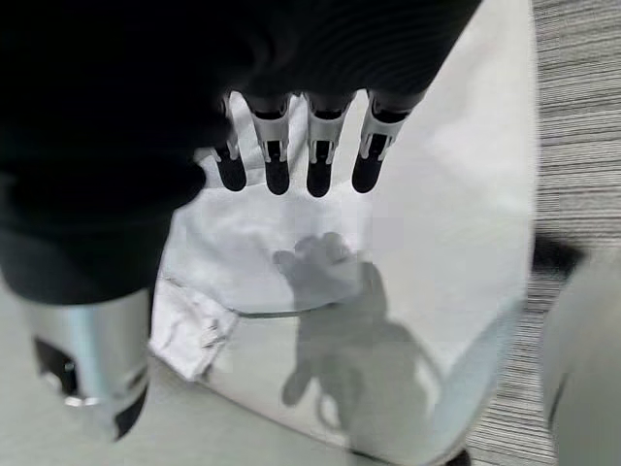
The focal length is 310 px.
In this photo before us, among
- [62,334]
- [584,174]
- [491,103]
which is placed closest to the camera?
[62,334]

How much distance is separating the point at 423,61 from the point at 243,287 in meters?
0.233

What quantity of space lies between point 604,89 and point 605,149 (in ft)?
0.377

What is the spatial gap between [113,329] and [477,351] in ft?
0.748

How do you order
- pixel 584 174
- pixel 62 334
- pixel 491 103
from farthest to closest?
pixel 584 174 → pixel 491 103 → pixel 62 334

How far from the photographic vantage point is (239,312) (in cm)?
28.1

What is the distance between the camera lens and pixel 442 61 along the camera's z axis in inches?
2.88

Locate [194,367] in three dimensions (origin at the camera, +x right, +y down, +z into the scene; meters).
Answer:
(-0.093, 0.109, 0.281)

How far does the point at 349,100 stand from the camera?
0.109m

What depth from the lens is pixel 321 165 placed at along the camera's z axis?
15.3cm

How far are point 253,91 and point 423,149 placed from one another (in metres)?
0.204

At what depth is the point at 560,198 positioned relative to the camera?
519 mm

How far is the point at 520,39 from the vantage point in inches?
9.94

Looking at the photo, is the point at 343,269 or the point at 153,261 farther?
the point at 343,269

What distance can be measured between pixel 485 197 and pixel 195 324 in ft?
0.866

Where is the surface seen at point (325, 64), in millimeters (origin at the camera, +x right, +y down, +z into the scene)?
(6, -39, 65)

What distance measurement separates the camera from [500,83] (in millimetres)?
243

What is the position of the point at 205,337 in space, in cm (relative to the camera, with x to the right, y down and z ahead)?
(-8.3, 8.2, 28.2)

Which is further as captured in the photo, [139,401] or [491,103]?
[491,103]

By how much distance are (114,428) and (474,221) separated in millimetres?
242

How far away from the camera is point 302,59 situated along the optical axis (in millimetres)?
63

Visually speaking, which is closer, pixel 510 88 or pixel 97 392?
pixel 97 392

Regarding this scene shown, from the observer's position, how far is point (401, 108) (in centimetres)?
10.2
